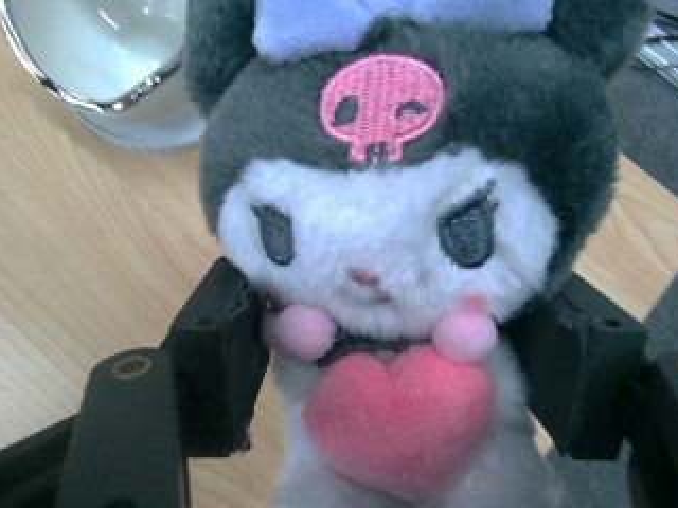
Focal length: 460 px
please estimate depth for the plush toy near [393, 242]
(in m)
0.070 m

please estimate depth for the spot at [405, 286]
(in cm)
7.3 cm

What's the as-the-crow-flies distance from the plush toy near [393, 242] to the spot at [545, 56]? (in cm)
3.4 cm

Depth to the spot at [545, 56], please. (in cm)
6.4 cm

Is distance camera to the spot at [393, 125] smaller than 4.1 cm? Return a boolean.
false

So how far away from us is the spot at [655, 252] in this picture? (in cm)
34.3 cm

